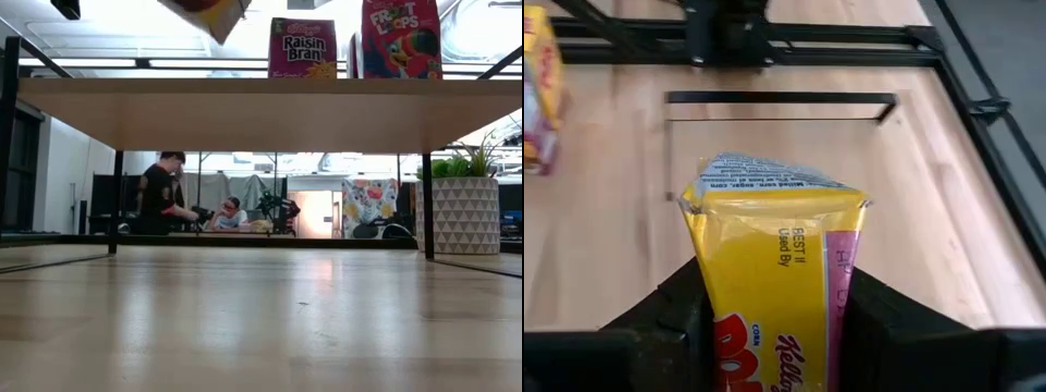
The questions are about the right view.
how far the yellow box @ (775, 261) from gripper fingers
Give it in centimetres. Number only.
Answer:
3.9
